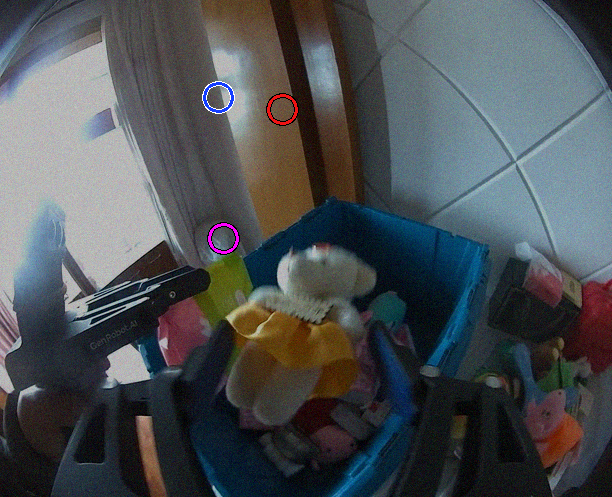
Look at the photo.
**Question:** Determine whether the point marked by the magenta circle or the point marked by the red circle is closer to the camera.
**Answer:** The point marked by the red circle

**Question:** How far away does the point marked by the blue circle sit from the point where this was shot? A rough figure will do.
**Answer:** 102 cm

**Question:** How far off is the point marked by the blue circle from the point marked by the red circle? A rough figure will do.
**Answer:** 80 cm

